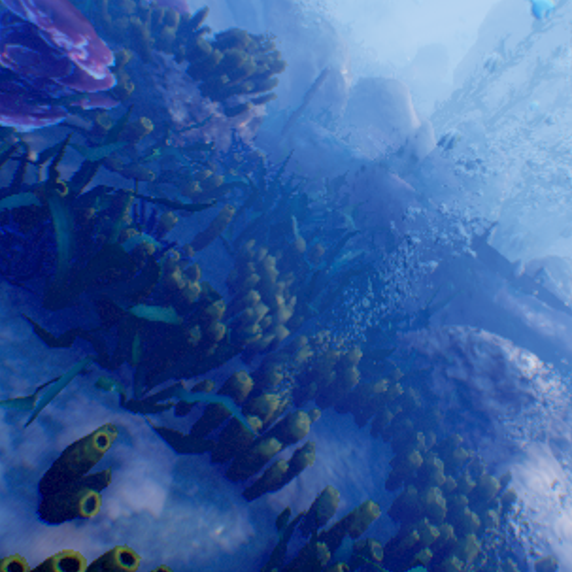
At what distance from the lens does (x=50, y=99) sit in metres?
5.34

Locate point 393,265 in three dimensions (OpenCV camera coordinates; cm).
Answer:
(158, -32, 871)

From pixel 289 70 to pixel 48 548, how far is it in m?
11.0

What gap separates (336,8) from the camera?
133 feet

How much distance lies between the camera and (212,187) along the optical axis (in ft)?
22.6

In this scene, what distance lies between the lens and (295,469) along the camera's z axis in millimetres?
5161

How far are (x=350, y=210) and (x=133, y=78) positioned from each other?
10.6 feet

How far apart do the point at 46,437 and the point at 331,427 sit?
2.86 meters

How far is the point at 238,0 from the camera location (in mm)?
12862

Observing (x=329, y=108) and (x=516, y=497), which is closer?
(x=516, y=497)

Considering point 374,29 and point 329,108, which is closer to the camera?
point 329,108

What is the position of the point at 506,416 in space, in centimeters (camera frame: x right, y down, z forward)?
(274, 157, 749)

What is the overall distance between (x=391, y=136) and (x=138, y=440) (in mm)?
11927

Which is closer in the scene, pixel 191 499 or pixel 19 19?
pixel 191 499

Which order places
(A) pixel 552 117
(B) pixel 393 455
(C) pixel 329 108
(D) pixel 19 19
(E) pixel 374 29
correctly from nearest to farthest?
1. (D) pixel 19 19
2. (B) pixel 393 455
3. (A) pixel 552 117
4. (C) pixel 329 108
5. (E) pixel 374 29

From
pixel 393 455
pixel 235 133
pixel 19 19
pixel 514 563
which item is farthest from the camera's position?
pixel 235 133

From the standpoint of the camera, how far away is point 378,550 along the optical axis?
16.3 feet

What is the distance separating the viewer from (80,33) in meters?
5.29

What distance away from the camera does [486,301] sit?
9497mm

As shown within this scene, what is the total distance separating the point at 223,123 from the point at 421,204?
371 cm

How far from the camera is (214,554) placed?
15.0ft

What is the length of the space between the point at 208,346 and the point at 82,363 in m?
1.11

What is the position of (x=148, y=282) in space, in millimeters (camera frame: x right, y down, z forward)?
(-949, -74, 4693)
